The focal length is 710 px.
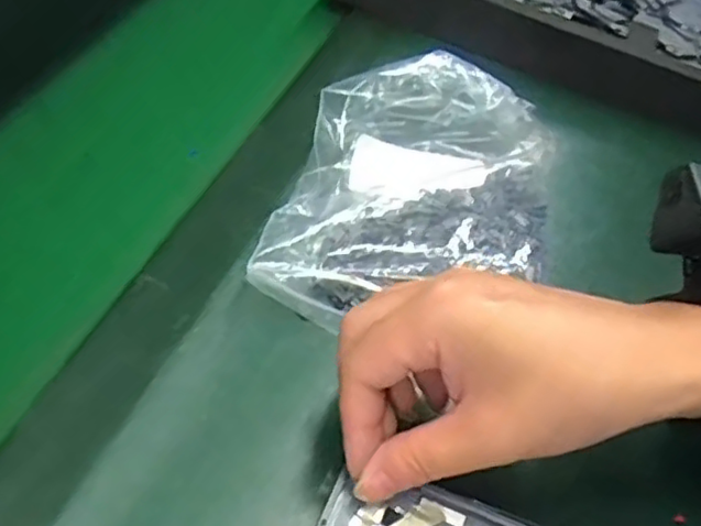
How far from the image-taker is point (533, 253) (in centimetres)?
37.0

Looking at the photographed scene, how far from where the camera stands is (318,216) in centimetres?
37.1

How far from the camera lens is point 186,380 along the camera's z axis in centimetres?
31.7

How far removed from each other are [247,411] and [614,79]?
32.1cm

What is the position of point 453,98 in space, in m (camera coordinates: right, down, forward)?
(0.059, -0.094, 0.404)

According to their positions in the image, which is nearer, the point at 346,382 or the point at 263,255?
the point at 346,382

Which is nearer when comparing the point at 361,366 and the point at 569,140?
the point at 361,366

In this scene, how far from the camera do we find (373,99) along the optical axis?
1.296 ft

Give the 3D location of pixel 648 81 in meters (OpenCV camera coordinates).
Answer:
(0.193, -0.117, 0.451)

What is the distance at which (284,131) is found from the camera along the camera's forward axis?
0.416 meters

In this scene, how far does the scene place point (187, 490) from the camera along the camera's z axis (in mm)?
288

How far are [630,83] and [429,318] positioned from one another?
300 millimetres

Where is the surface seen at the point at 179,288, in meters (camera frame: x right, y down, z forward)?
(-0.082, 0.012, 0.346)

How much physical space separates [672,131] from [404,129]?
0.617ft

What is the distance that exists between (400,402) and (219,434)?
79mm

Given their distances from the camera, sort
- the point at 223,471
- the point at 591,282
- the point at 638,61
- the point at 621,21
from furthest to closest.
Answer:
1. the point at 621,21
2. the point at 638,61
3. the point at 591,282
4. the point at 223,471

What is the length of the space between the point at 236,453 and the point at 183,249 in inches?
4.43

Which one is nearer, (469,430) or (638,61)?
(469,430)

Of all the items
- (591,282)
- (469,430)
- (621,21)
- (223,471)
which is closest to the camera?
(469,430)

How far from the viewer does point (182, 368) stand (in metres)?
0.320

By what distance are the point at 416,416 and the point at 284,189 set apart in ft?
0.524

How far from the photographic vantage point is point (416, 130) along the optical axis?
41.4 centimetres

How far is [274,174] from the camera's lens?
39.8 centimetres
